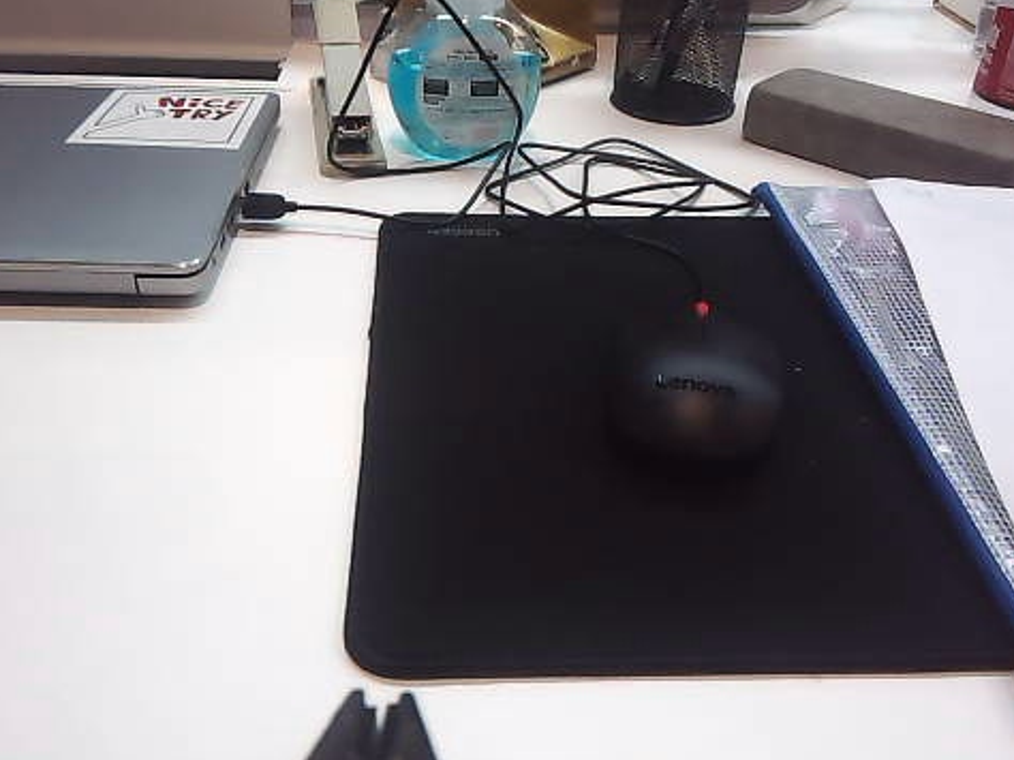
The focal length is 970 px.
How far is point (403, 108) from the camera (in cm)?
55.4
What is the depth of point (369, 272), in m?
0.453
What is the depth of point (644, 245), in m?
0.478
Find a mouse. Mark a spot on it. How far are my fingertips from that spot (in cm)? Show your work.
Where the fingertips would meet: pixel (383, 733), depth ≈ 9.6 cm
Mouse: pixel (692, 380), depth ≈ 33.2 cm
Ahead = object depth − fingertip depth = 33.2 − 9.6 = 23.6 cm
Right of the fingertips ≈ 8.3 cm
Down from the fingertips ≈ -2.8 cm
Distance = √(ahead² + right² + down²) = √(23.6² + 8.3² + (-2.8)²) = 25.2 cm
